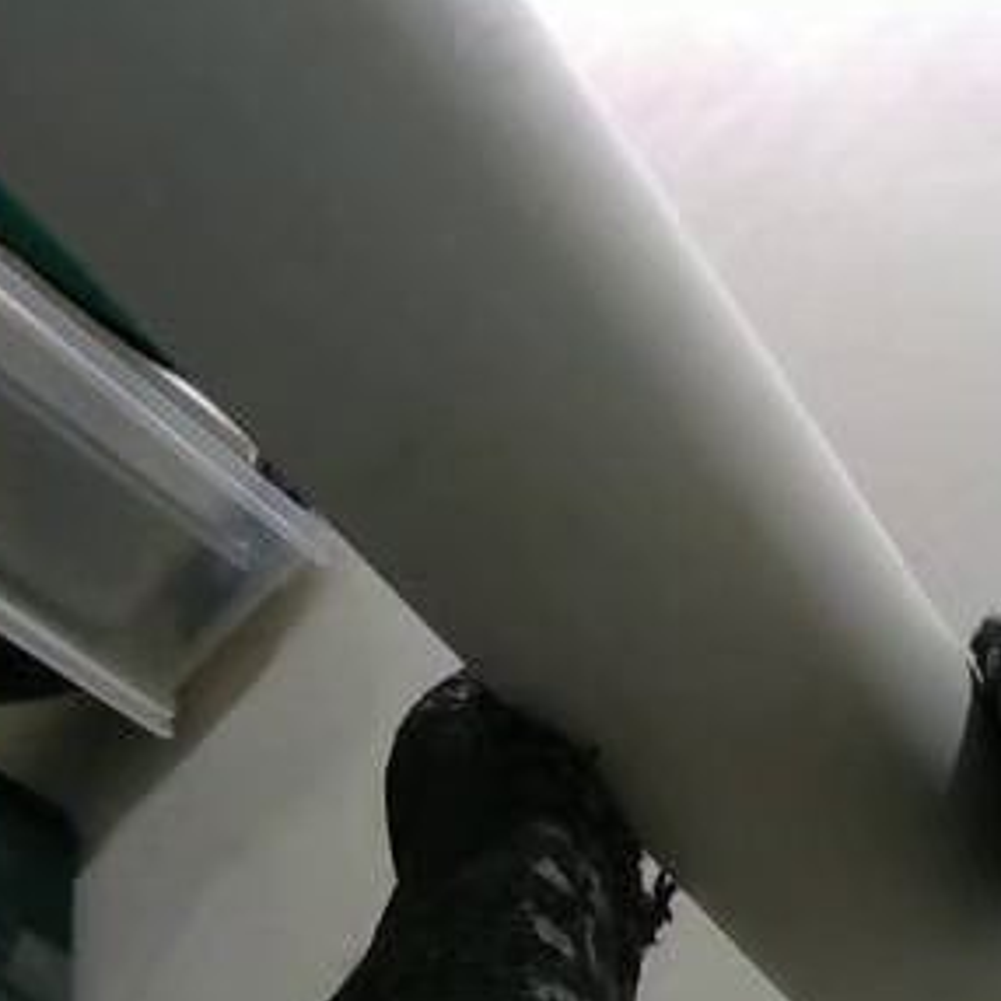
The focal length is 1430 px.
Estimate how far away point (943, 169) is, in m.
0.637
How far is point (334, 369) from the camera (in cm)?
7.4
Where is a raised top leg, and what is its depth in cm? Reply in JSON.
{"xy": [365, 316], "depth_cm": 7.2}
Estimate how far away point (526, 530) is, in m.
0.079
